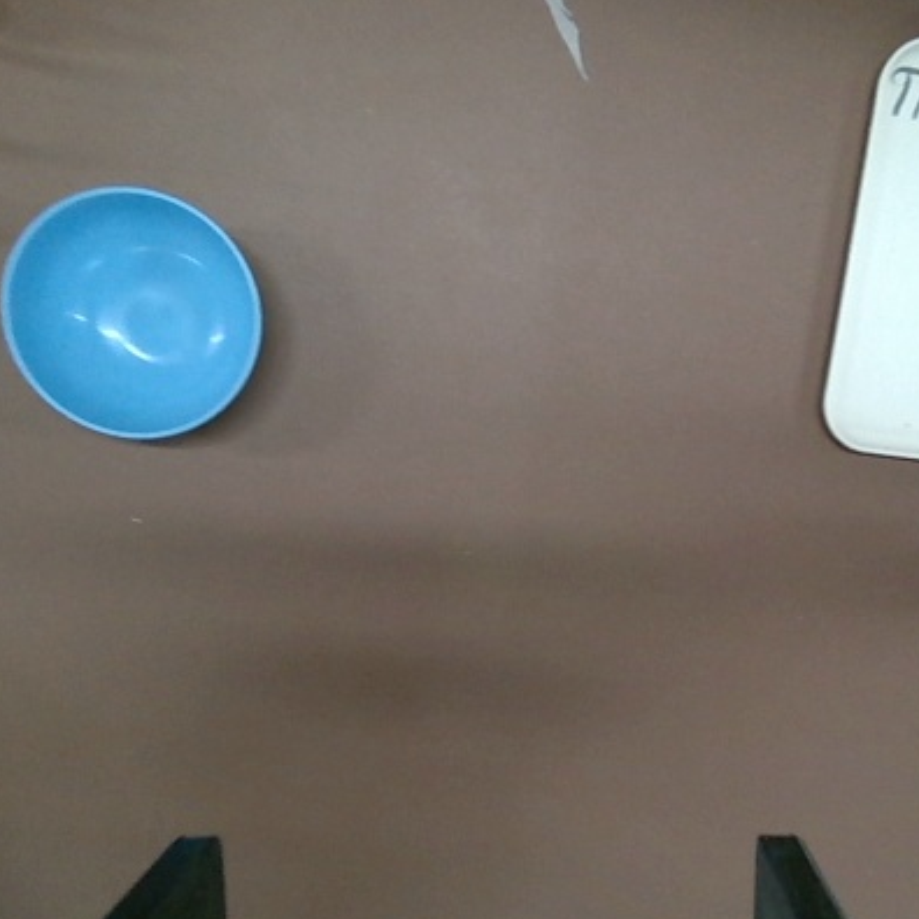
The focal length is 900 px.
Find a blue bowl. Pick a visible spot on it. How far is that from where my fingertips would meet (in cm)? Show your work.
Where the fingertips would meet: at (493, 855), depth ≈ 16.4 cm
Blue bowl: at (131, 308), depth ≈ 52.6 cm
Forward = object depth − fingertip depth = 52.6 − 16.4 = 36.2 cm
Right of the fingertips ≈ -23.6 cm
Down from the fingertips ≈ -18.4 cm
Total distance = √(forward² + right² + down²) = √(36.2² + (-23.6)² + (-18.4)²) = 47.0 cm
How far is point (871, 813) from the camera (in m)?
0.662
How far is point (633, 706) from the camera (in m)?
0.623
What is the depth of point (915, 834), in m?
0.670
